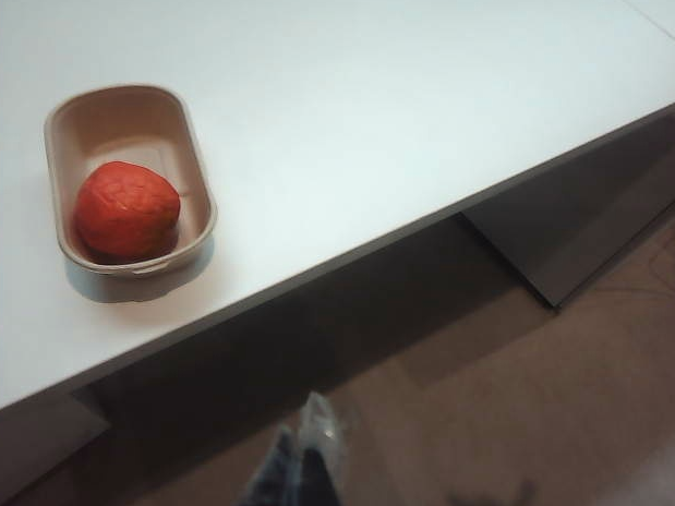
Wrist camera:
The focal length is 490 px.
How long would a straight line from pixel 622,69 to pixel 378,365 be?
(A) 165.6 cm
(B) 357.1 cm
(C) 76.8 cm
(D) 769.8 cm
-> C
Pixel 317,286 vs pixel 70,299: is the first one nearer the camera?
(A) Yes
(B) No
-> B
what is distance of pixel 378,365 to the camera
(A) 114.5 cm
(B) 200.4 cm
-> A
Find out if pixel 622,69 is farther than 40 cm from the camera
(A) No
(B) Yes
-> B
Relative to the camera, is pixel 352,111 nearer than pixel 389,371?
(A) No
(B) Yes
-> B
what is distance of pixel 460,201 to the camera
(A) 23.3 cm
(B) 201.9 cm
(C) 98.3 cm
(D) 47.9 cm
-> D
How distant is pixel 70,299 from pixel 389,371?
(A) 85.4 cm
(B) 43.8 cm
-> A
